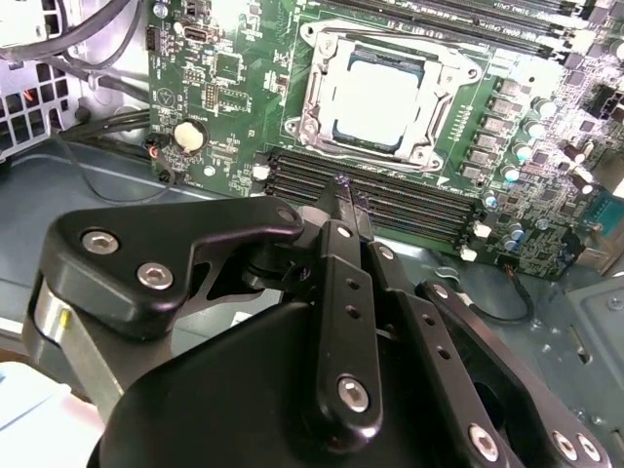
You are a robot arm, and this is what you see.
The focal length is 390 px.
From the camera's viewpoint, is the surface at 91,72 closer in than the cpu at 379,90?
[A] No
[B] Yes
[A] No
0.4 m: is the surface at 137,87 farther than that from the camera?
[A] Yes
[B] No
[B] No
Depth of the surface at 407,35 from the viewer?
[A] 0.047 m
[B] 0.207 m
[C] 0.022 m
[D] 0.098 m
[B] 0.207 m
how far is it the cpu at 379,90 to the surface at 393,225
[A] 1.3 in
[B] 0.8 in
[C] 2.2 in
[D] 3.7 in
[D] 3.7 in
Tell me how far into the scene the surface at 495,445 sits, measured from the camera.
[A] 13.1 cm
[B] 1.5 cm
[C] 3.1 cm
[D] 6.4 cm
[D] 6.4 cm
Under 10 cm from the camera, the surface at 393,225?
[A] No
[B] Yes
[A] No
